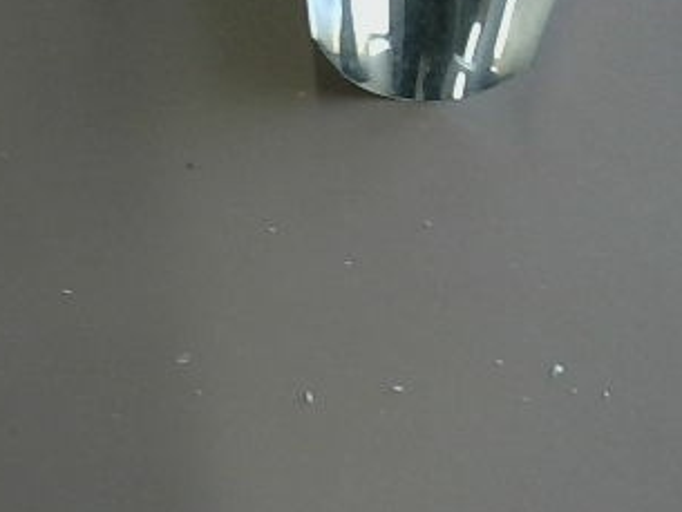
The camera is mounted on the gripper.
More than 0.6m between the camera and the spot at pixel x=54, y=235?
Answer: no
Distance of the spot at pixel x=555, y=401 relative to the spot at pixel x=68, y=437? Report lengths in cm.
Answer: about 15.9cm
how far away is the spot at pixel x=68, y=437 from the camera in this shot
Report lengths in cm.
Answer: about 33.5cm
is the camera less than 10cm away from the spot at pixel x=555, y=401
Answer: no
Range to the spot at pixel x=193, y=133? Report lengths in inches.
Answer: about 13.1in
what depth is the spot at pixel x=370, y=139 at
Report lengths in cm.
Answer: about 33.5cm
